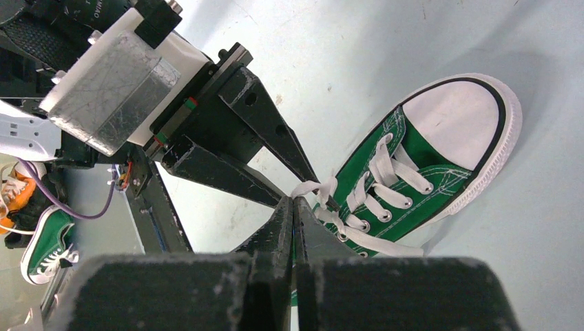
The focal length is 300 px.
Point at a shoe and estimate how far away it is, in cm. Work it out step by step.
Position in the image: (430, 156)
Opposite edges: (382, 120), (458, 211)
Size in the image = sqrt((458 - 382)^2 + (211 - 120)^2) = 119 px
Actual size ≈ 8.9 cm
Distance from the camera = focal length * actual size / size in the image = 300 * 8.9 / 119 = 22.4 cm
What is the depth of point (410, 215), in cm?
21.4
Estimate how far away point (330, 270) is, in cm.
3.3
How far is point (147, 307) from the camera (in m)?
0.03
